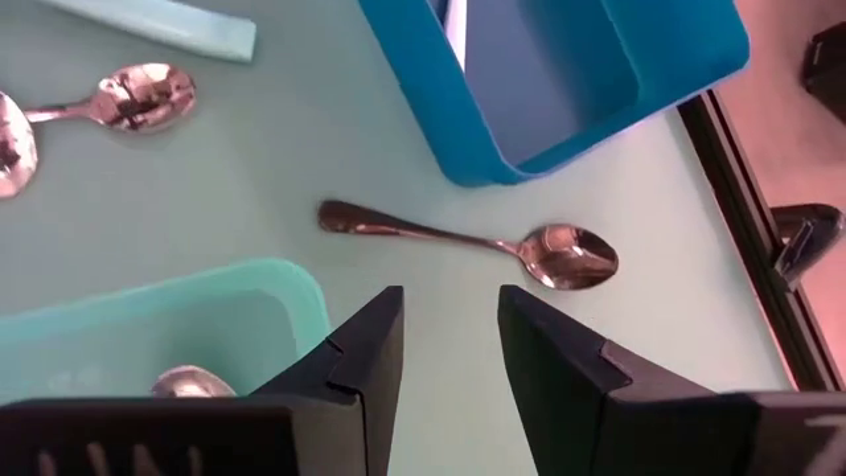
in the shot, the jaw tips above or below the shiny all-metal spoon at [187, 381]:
Above.
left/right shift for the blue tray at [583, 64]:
Right by 9.6 cm.
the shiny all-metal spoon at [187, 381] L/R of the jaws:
Left.
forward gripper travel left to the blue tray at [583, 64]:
21.0 cm.
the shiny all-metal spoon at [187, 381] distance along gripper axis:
5.1 cm.
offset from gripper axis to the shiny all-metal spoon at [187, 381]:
Left by 10.9 cm, down by 6.4 cm.
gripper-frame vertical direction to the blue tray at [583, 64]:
Up.
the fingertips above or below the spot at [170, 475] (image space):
Above.
